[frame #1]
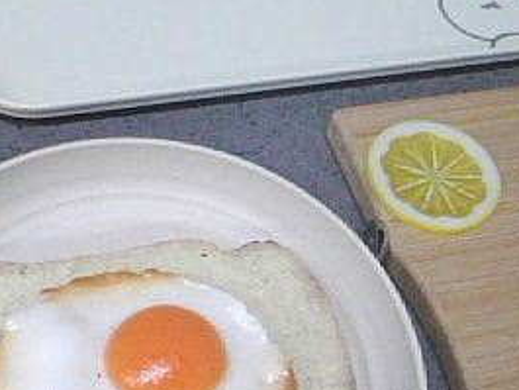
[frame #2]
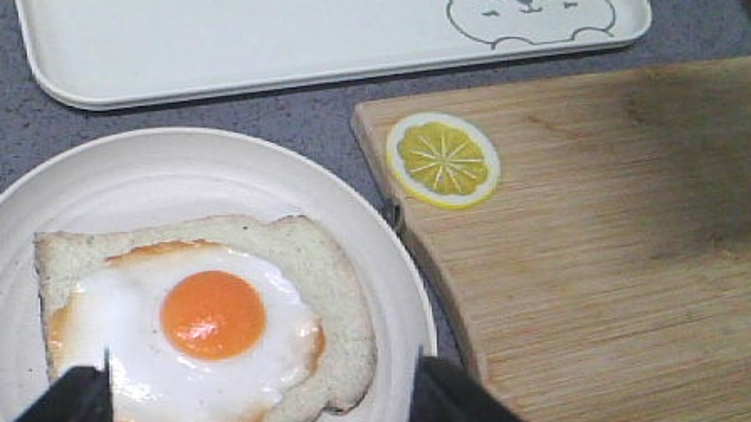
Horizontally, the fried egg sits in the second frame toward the left.
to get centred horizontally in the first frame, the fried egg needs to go right.
